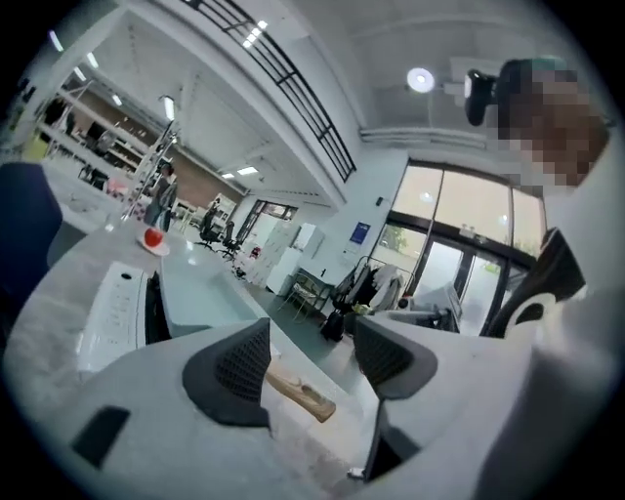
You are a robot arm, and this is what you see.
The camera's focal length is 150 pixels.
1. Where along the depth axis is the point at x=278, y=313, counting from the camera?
2.21 metres.
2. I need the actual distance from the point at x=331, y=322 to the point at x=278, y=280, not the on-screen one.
1.34 metres.
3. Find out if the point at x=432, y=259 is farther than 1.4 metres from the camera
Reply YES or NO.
YES.
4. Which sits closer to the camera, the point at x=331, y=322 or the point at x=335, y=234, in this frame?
The point at x=331, y=322.
